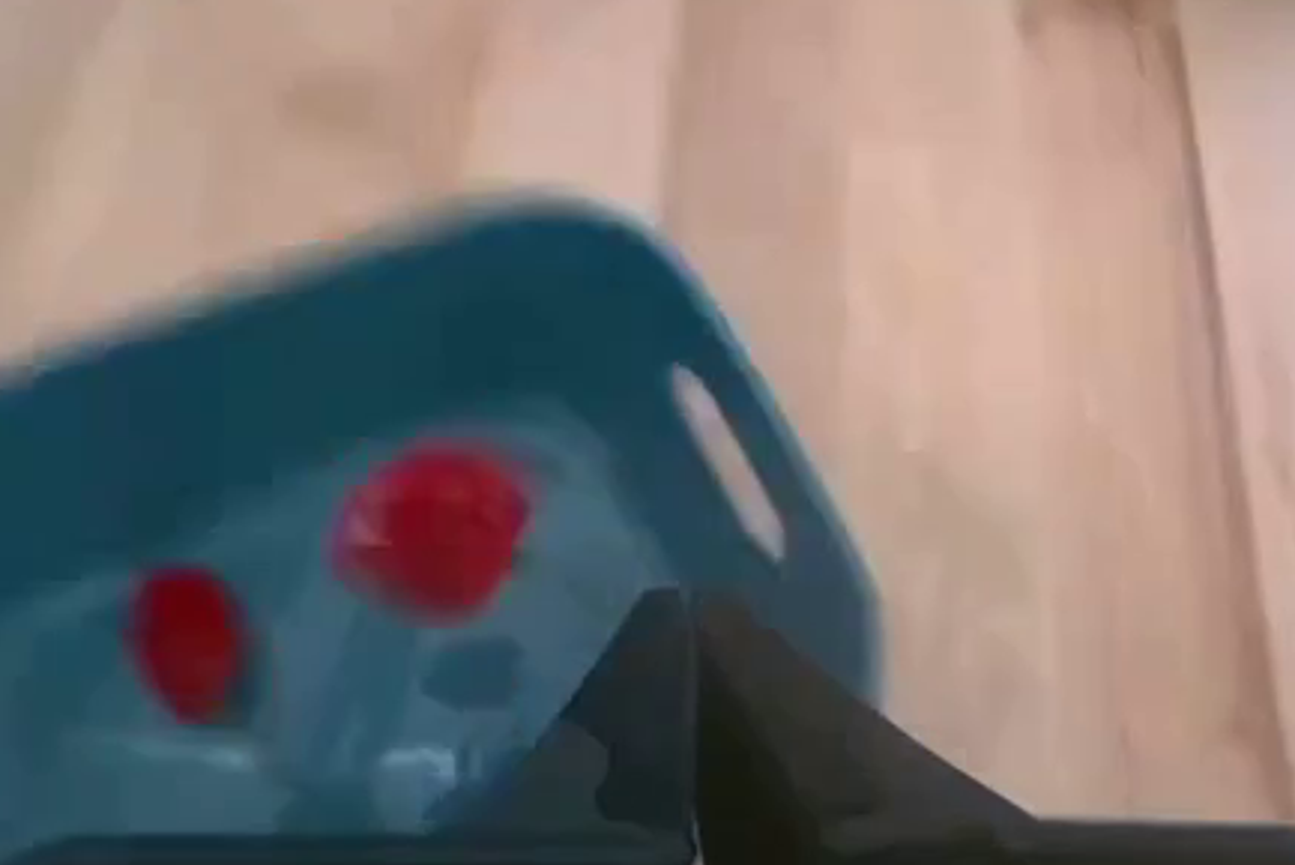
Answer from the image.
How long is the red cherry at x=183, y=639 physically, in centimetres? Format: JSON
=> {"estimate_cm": 2.8}
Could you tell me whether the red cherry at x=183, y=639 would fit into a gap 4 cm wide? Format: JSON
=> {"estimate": true}
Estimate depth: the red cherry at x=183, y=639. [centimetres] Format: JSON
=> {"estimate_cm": 17.6}
